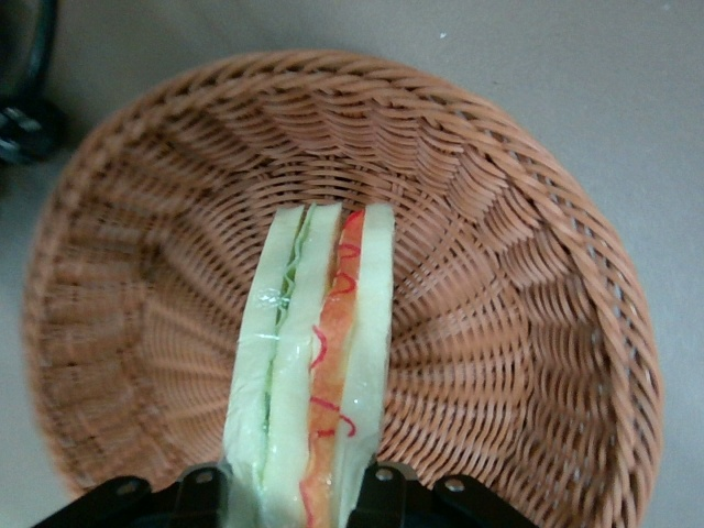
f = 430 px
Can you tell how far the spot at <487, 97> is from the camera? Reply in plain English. In this image, the depth of the spot at <487, 97> is roughly 20.2 centimeters.
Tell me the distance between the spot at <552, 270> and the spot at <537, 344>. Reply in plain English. Going straight from the spot at <552, 270> to the spot at <537, 344> covers 4.4 centimeters.
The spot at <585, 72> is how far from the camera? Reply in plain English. The z-distance from the camera to the spot at <585, 72> is 19.2 centimeters.
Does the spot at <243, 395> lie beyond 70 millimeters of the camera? Yep
